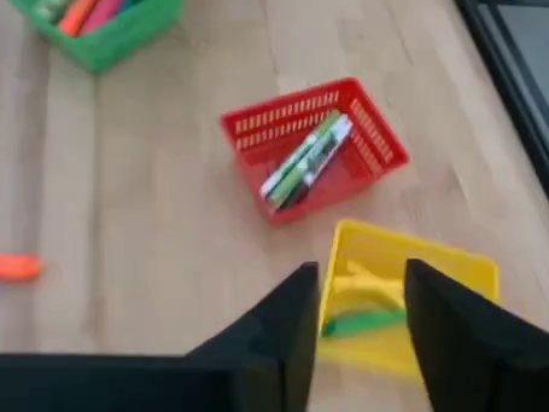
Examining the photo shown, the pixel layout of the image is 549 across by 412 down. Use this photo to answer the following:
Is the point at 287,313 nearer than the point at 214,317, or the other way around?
the point at 287,313

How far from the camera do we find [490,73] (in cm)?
50.6

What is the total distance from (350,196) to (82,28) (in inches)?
12.57

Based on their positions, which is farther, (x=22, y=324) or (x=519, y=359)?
(x=22, y=324)

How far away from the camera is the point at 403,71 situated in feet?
1.600

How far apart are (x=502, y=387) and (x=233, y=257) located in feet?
1.036

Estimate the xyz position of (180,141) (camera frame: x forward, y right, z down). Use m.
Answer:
(0.407, -0.093, -0.064)

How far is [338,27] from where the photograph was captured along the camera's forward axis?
1.667ft

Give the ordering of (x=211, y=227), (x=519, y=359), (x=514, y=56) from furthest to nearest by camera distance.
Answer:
(x=514, y=56) → (x=211, y=227) → (x=519, y=359)

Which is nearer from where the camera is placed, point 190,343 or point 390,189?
point 190,343

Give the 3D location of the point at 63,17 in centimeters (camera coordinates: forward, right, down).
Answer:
(41.8, -21.0, -18.9)

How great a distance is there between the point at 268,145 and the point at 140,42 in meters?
0.188

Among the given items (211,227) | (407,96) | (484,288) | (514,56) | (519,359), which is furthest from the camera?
(514,56)

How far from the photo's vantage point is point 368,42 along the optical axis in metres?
0.503

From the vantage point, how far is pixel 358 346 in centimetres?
32.8

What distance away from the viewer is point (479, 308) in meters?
0.070

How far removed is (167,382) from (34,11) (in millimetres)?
452

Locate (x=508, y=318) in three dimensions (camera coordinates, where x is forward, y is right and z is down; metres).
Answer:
(0.065, 0.042, 0.020)

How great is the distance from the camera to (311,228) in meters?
0.381

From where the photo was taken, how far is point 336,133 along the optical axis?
40.1 cm

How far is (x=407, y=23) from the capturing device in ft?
1.734

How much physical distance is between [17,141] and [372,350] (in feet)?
1.225

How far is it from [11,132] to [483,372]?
0.443 metres
